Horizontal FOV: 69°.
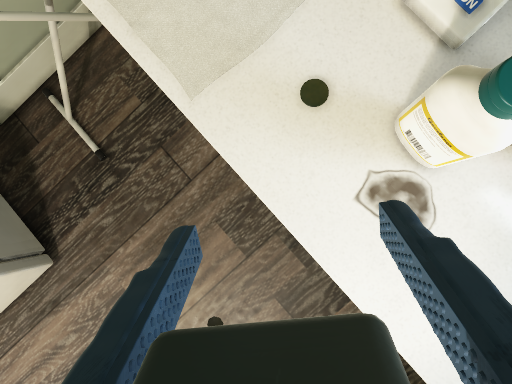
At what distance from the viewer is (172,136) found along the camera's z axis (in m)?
1.438

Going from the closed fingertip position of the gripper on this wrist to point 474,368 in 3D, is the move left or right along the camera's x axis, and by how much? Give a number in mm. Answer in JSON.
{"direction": "right", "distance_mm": 35}

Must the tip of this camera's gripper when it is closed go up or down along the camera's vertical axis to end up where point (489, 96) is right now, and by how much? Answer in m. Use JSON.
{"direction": "up", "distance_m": 0.083}

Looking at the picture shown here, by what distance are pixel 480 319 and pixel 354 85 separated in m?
0.421

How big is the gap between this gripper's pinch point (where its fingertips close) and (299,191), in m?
0.307

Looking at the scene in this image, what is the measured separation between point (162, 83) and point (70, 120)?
1.150 m

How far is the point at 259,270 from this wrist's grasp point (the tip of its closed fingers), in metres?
1.246

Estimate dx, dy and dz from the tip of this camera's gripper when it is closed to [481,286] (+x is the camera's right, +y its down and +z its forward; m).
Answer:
(0.045, 0.007, -0.071)

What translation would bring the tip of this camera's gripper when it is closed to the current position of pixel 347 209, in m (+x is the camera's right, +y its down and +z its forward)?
(0.100, 0.005, 0.296)

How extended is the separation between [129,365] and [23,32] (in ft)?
5.030

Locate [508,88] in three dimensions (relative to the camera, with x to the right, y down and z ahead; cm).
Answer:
(16.6, -6.8, 24.3)

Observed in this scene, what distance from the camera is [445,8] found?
0.423 m

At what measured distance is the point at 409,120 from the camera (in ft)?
1.300

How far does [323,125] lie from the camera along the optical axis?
1.541 feet

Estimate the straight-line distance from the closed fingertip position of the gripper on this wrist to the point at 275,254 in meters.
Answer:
1.230

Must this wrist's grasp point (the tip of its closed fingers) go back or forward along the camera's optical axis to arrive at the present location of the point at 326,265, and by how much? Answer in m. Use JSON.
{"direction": "forward", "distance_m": 0.296}

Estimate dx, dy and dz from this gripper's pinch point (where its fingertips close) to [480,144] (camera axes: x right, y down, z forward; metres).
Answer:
(0.171, -0.056, 0.138)

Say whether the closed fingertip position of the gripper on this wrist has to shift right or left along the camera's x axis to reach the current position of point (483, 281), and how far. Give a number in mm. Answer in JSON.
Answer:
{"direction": "right", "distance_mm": 46}

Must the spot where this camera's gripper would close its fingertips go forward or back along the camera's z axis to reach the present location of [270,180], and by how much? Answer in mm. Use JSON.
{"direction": "forward", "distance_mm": 308}

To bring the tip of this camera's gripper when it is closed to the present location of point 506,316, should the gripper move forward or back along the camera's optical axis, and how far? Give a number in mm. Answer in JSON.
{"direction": "back", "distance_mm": 82}
